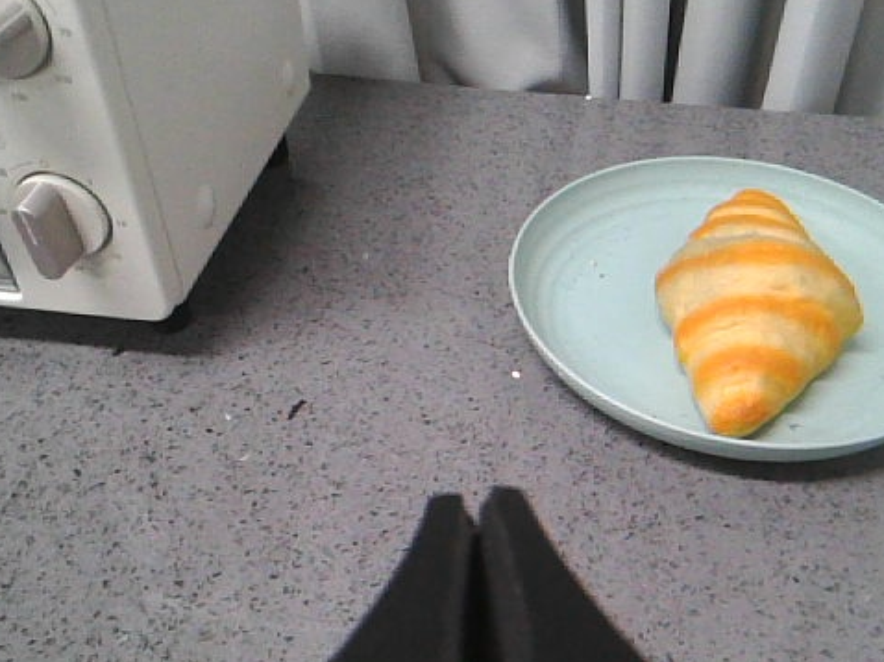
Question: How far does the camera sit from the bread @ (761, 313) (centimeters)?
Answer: 36.0cm or so.

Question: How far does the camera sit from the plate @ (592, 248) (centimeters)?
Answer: 45.4cm or so.

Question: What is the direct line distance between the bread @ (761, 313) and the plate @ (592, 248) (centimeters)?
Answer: My estimate is 11.4cm.

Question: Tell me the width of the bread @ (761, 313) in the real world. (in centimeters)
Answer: Looks like 7.5cm.

